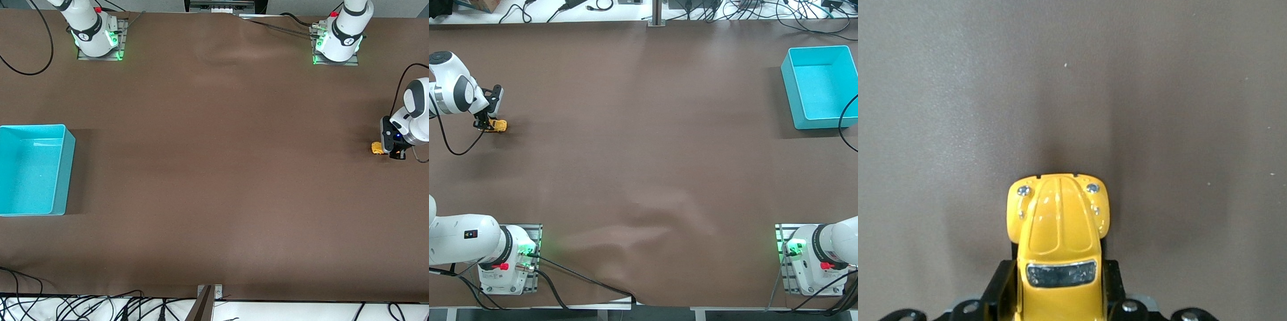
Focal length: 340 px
What's nearer the camera in this picture, the yellow car at (1058, 273) or the spot at (1246, 171)? Format: JSON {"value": "yellow car at (1058, 273)"}
What's nearer the camera in this picture, the spot at (936, 91) or the spot at (1226, 303)? Format: JSON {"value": "spot at (936, 91)"}
What distance is the spot at (1222, 44) from the camera at? Answer in cm. Format: JSON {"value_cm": 16.2}
The spot at (1099, 136) is how far from the spot at (936, 91)? Answer in cm. Format: JSON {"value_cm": 7.8}
From the yellow car at (1058, 273), how far is the spot at (1226, 303)? Answer in cm. Format: JSON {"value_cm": 10.9}
Depth to the spot at (959, 90), please. Answer in cm. Format: JSON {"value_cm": 15.5}
